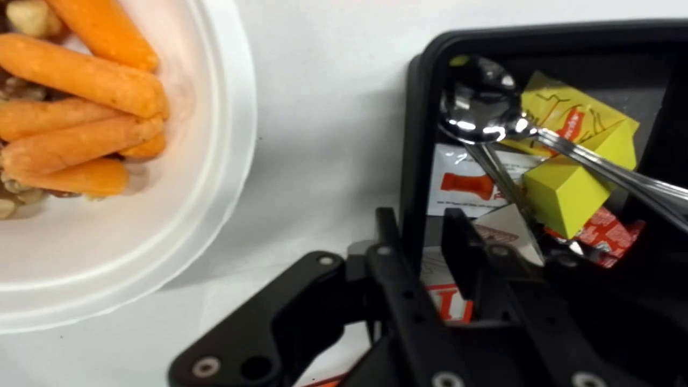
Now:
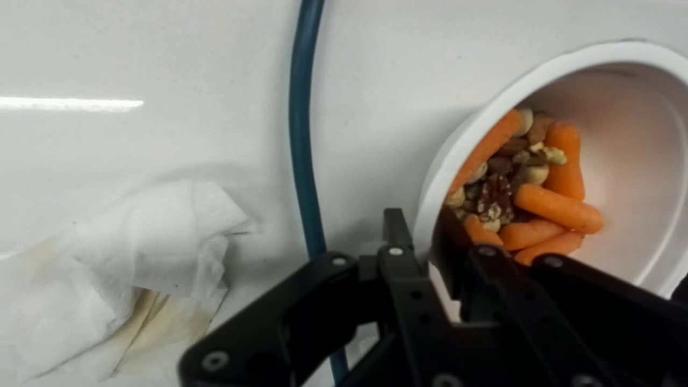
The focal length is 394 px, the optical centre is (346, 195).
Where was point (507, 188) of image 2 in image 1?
out of view
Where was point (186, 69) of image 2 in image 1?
out of view
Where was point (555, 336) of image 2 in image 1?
on the gripper
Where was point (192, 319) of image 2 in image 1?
out of view
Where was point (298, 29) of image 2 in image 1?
out of view
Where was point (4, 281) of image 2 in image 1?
out of view
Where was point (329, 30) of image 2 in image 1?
out of view
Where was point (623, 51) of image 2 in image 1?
out of view
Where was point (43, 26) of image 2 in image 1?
out of view
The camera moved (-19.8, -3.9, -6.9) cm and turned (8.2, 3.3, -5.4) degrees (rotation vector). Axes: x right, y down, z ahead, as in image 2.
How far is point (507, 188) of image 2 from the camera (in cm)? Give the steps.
Match in image 1: out of view, so can't triangulate
Depth ~ 18.8 cm
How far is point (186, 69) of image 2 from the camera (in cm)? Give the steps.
Match in image 1: out of view, so can't triangulate
Depth ~ 15.5 cm
